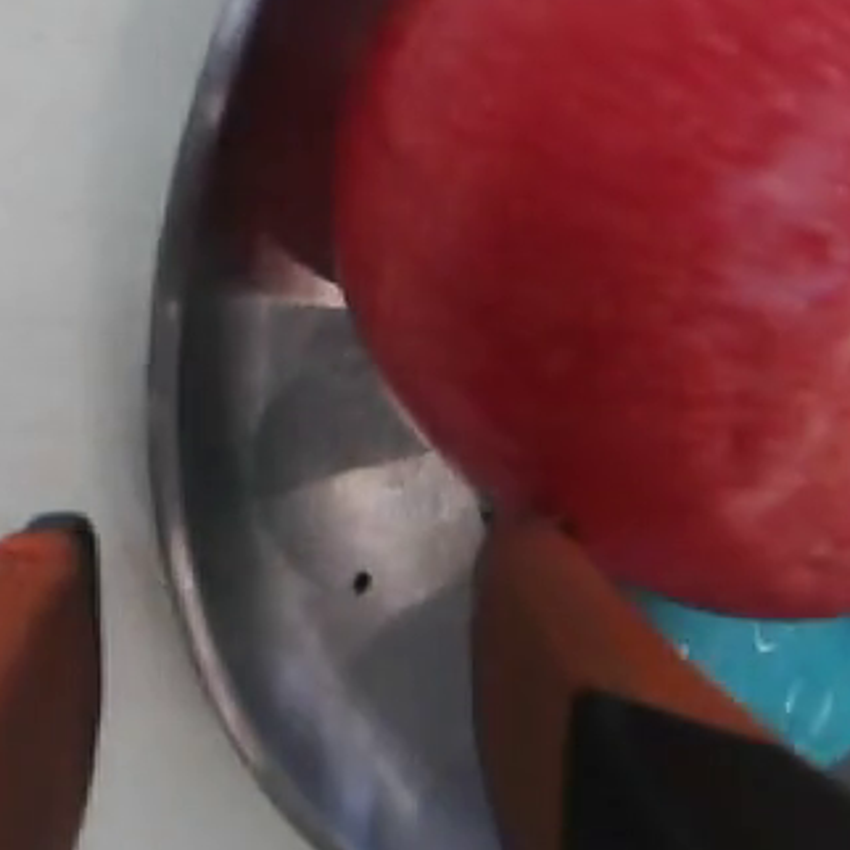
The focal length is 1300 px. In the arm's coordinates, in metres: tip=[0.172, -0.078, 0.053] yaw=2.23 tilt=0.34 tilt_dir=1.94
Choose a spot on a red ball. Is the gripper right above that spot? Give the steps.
Red ball: pixel (737, 194)
Where the gripper would land: (180, 375)
Offset right in the image ≈ 0.035 m
Offset up in the image ≈ 0.040 m
Image right, in the arm's axes = (cos(yaw), sin(yaw)) = (cos(2.23), sin(2.23)) = (-0.612, 0.790)
Image up, in the arm's axes = (-sin(yaw), cos(yaw)) = (-0.790, -0.612)
Move = offset right × image right + offset up × image up = 0.035 × (-0.612, 0.790) + 0.040 × (-0.790, -0.612) = (-0.053, 0.003) m
New position = tip + move = (0.172, -0.078) + (-0.053, 0.003) = (0.119, -0.075) m
Length of the move = √((-0.053)² + 0.003²) = 0.053 m
Lined up (within 0.02 m)? 0.053 ≥ 0.02, so no
